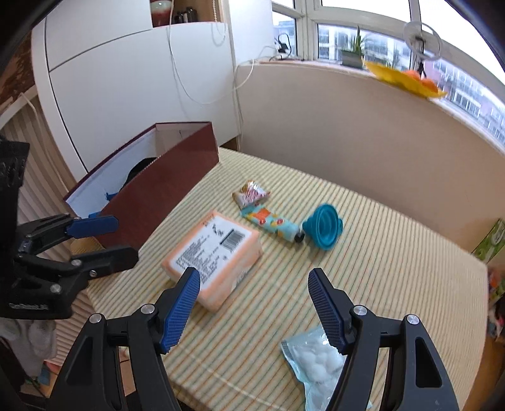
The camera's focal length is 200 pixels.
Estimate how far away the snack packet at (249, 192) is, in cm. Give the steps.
Physical size ≈ 4.3 cm
Edge pixels: (244, 184), (257, 204)
Size in the image = √((257 - 244)² + (204 - 184)²) = 24 px
Depth = focal length × physical size / size in the image = 200 × 4.3 / 24 = 35.8 cm
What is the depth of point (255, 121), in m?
0.71
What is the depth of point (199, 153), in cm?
36.0
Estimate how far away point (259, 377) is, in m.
0.16
